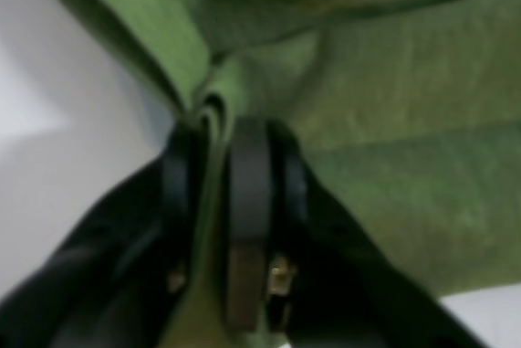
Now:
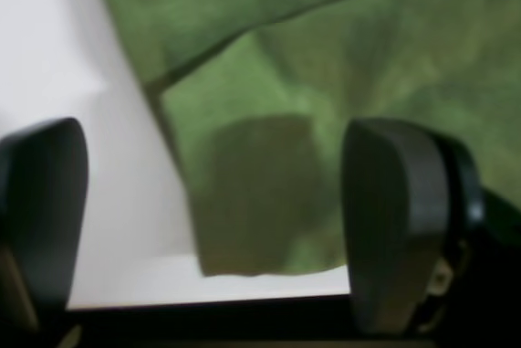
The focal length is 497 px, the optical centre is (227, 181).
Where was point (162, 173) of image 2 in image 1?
hidden
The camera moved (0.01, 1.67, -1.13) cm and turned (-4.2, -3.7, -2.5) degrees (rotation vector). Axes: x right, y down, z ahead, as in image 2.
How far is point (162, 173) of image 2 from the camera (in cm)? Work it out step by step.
In image 1: hidden, so can't triangulate
Depth ≈ 15.1 cm
